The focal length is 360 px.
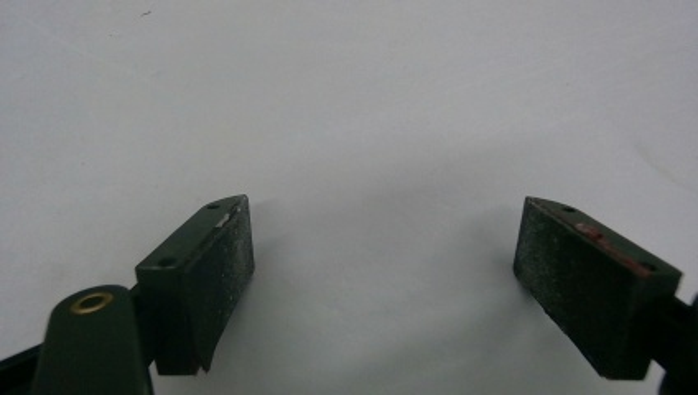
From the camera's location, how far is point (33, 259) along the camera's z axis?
0.365 ft

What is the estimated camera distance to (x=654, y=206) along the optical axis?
11.6 centimetres

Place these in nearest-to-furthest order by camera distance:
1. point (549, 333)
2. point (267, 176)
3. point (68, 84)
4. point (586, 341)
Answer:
point (586, 341)
point (549, 333)
point (267, 176)
point (68, 84)

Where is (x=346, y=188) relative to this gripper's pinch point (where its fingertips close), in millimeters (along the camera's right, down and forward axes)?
(-10, -11, 7)

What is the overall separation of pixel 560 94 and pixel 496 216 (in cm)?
6.2

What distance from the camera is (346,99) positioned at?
13.9 centimetres

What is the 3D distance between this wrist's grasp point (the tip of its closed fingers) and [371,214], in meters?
0.004

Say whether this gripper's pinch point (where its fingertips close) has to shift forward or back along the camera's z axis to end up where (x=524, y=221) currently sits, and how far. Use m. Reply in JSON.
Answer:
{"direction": "back", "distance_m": 0.025}

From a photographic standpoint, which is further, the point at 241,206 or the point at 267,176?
the point at 267,176

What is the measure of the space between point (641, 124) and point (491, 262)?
0.274 ft

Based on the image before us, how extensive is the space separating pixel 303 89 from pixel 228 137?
0.115 ft

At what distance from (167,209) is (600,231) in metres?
0.12

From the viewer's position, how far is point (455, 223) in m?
0.12

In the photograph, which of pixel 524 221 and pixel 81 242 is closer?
pixel 524 221

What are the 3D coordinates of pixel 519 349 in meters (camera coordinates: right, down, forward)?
(0.047, 0.042, 0.098)

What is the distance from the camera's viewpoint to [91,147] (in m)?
0.13

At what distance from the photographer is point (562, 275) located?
0.08 meters

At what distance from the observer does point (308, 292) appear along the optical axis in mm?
105

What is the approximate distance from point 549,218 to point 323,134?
0.08 meters

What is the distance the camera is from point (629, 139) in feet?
0.42

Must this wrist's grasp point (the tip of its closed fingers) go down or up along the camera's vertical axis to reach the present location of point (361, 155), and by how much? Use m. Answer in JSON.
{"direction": "up", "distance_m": 0.022}

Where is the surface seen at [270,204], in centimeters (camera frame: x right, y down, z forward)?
(-2.6, 0.2, 11.9)

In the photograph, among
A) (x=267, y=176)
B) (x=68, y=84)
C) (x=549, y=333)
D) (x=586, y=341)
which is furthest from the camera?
(x=68, y=84)

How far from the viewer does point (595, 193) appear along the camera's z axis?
0.390 feet

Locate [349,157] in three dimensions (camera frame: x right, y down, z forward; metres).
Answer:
(0.000, -0.014, 0.127)

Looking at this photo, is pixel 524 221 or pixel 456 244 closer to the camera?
pixel 524 221

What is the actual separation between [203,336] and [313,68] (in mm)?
113
